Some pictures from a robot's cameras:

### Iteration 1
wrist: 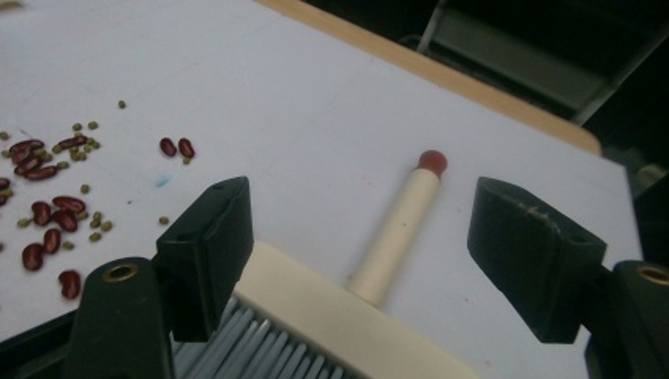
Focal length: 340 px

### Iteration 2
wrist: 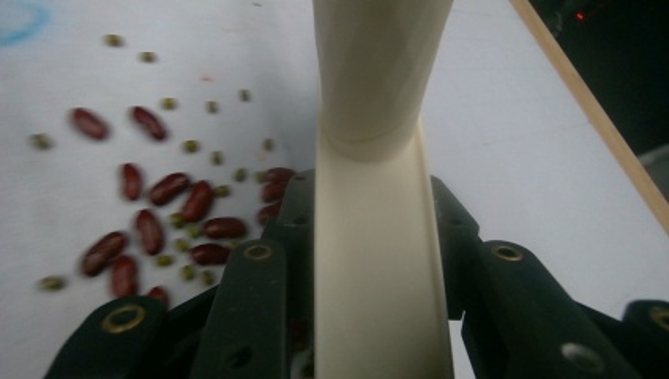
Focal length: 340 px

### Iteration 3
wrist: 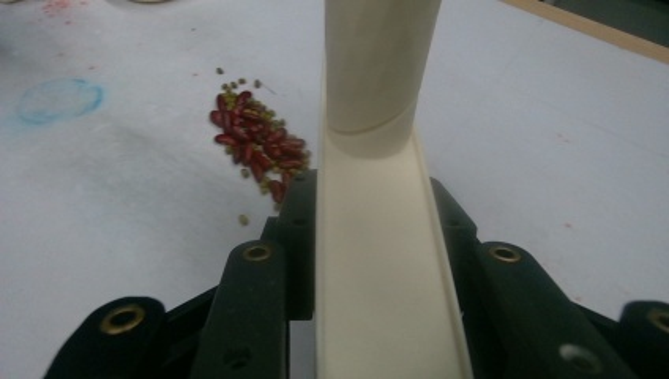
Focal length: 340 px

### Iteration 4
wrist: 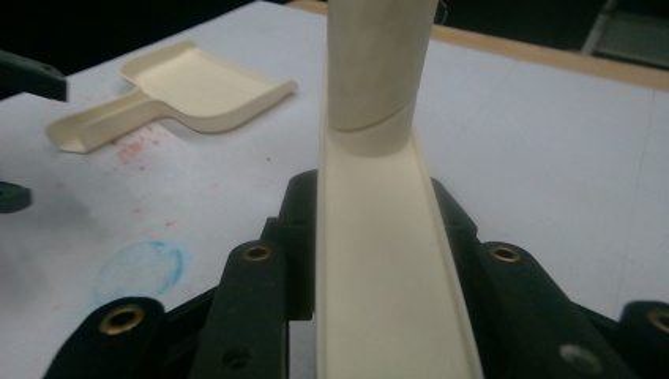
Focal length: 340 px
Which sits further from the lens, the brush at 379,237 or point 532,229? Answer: point 532,229
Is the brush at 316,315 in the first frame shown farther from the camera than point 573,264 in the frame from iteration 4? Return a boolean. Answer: false
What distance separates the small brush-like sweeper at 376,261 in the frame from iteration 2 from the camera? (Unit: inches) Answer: 3.0in
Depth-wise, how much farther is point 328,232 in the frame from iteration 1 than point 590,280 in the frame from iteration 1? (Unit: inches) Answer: 6.0in
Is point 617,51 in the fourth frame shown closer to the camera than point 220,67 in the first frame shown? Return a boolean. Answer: false
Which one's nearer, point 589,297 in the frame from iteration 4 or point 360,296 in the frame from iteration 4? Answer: point 360,296 in the frame from iteration 4
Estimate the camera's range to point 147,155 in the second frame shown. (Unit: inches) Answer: 5.0in
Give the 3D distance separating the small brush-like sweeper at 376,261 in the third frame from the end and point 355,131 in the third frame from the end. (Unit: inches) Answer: 1.3in
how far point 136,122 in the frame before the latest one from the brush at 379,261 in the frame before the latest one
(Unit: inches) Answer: 8.1in
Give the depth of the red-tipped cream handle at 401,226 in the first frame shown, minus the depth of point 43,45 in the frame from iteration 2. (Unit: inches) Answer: 4.1in
